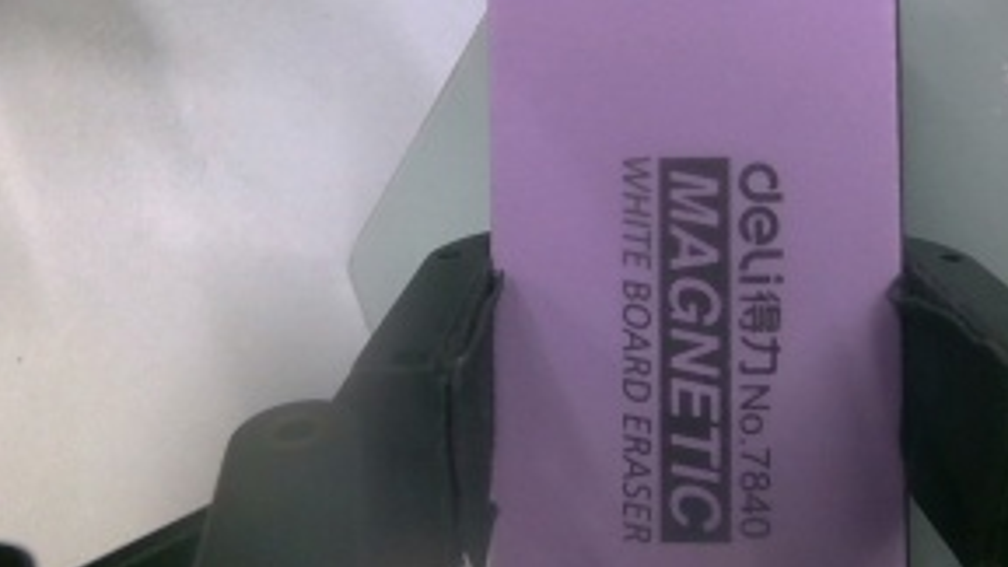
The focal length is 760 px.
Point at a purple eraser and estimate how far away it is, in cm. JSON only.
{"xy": [701, 498], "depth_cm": 8.9}
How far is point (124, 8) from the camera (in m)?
0.269
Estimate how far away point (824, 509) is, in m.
0.088
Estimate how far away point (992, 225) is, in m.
0.091
